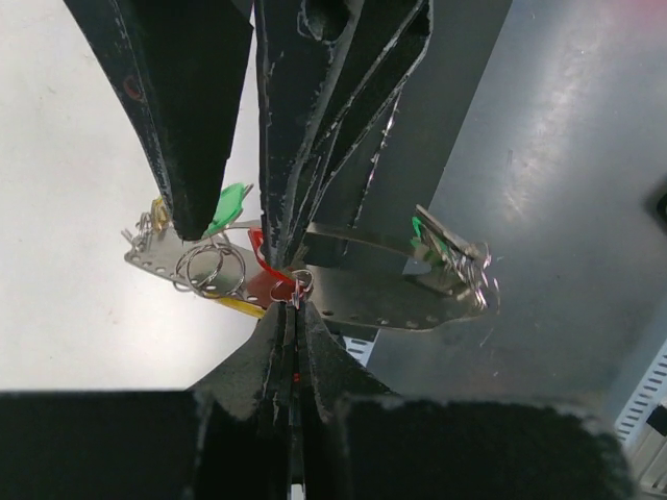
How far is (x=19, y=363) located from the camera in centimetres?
44.0

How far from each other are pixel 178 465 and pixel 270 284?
0.14 m

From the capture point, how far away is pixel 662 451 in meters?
0.61

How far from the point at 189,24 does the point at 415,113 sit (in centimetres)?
34.6

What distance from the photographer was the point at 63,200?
15.59 inches

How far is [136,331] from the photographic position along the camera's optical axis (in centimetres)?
44.8

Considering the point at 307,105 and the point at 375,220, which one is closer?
the point at 307,105

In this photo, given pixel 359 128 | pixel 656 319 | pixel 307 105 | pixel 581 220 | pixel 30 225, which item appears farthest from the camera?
pixel 656 319

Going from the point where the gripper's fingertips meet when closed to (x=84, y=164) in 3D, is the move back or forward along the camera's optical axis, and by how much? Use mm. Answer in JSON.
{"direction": "forward", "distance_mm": 240}

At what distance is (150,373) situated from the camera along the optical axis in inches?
18.32

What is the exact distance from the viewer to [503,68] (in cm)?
42.0

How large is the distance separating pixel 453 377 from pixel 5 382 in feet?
1.59

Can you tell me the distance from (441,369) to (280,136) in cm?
46.6

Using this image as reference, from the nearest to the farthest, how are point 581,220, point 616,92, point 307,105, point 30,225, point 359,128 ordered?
point 307,105
point 359,128
point 30,225
point 616,92
point 581,220

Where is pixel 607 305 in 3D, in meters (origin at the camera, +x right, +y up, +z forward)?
(0.303, -0.062, 0.521)

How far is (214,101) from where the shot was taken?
12.0 cm

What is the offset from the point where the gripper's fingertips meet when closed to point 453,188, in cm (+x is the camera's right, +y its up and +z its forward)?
(12.8, 8.0, 30.0)

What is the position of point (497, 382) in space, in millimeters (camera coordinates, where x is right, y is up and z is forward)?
(188, -154, 533)

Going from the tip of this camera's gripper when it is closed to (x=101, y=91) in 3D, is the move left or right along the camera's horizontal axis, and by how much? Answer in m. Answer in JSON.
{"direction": "left", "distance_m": 0.186}

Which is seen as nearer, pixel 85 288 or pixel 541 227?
pixel 85 288

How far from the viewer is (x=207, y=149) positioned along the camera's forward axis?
0.414 ft

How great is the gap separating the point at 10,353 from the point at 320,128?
0.48m

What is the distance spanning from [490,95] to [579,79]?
8.7 centimetres

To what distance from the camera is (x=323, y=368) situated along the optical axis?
0.09 metres

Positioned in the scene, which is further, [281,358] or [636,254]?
[636,254]

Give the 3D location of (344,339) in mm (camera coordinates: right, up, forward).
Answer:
(11, -96, 486)

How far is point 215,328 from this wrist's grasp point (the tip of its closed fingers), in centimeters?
33.6
